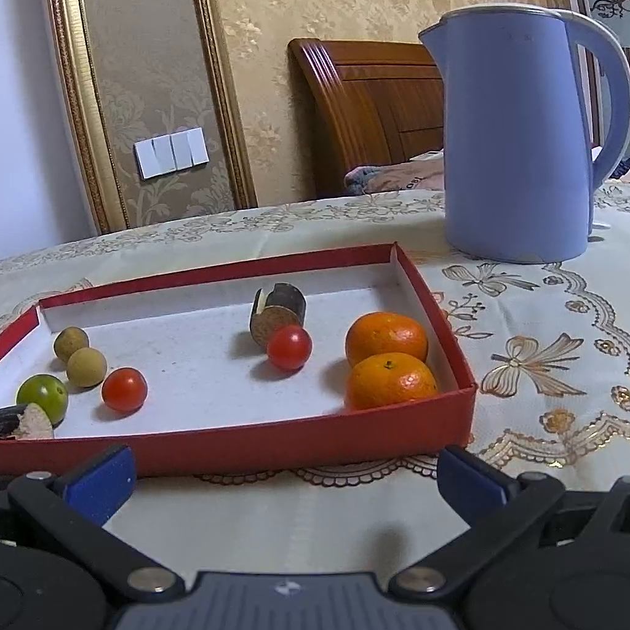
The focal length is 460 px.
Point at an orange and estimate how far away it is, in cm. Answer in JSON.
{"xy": [389, 378], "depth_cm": 19.8}
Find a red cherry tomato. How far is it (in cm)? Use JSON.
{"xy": [290, 347], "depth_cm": 26.2}
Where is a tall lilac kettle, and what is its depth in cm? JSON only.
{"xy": [522, 175], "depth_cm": 33.7}
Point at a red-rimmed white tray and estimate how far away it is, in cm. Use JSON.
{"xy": [222, 411], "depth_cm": 24.8}
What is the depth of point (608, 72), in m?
0.30
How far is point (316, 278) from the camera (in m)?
0.35
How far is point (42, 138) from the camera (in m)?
0.89
